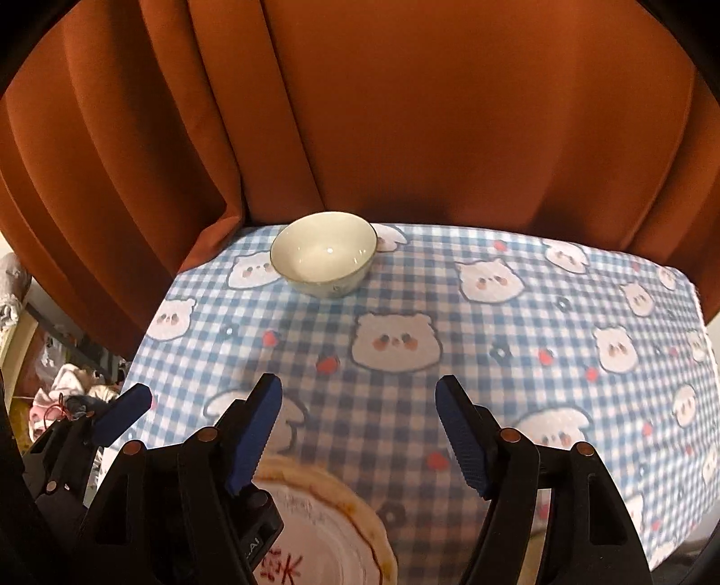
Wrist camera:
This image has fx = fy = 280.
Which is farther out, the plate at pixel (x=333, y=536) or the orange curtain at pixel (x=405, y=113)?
The orange curtain, by depth.
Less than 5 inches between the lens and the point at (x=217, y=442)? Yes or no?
Yes.
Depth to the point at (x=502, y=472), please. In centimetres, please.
Depth: 6.1 centimetres.
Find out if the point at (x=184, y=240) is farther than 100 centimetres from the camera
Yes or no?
No.
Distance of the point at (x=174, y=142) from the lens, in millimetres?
Close to 336 millimetres.
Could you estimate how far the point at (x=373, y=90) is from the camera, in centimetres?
Around 25.3 centimetres.
